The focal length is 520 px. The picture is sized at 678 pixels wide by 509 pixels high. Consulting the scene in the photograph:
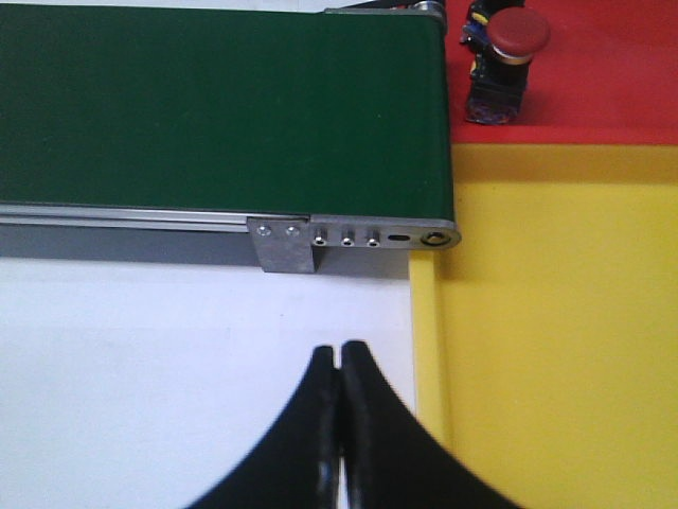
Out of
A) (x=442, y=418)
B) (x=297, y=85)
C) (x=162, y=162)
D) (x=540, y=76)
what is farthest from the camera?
(x=540, y=76)

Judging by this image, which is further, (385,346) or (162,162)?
(385,346)

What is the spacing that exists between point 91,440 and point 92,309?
8.1 centimetres

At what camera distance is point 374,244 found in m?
0.289

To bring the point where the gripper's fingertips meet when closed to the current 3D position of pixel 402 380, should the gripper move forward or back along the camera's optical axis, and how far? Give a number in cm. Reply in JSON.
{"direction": "forward", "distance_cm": 19.3}

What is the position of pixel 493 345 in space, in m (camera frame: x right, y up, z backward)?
(0.091, -0.061, -0.314)

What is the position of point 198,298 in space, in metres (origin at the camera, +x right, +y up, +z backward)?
(-0.094, -0.036, -0.338)

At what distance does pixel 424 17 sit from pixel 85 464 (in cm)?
34.0

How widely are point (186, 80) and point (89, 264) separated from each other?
140 millimetres

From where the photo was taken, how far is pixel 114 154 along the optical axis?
0.298 metres

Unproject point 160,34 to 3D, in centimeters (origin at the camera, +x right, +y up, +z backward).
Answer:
(-11.8, 13.5, -33.8)

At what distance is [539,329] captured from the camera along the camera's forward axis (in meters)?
0.317

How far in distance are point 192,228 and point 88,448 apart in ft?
0.453

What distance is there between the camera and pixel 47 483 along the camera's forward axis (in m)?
0.289

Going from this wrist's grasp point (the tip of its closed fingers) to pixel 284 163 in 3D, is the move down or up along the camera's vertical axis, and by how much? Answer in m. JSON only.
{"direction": "up", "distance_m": 0.077}

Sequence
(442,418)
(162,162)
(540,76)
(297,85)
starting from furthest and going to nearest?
(540,76), (297,85), (162,162), (442,418)

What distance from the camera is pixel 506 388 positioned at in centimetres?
30.2

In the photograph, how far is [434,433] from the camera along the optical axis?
271 millimetres

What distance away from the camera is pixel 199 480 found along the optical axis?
28.8cm

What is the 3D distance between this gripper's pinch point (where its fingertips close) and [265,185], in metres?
0.188

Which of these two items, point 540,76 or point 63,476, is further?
point 540,76

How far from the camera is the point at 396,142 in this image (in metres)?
0.300

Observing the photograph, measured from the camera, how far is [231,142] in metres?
0.301

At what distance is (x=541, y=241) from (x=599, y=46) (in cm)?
19.3

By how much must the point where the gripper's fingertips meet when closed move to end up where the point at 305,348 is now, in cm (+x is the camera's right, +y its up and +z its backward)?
(-2.4, -3.3, -20.4)

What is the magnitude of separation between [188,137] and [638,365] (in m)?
0.295
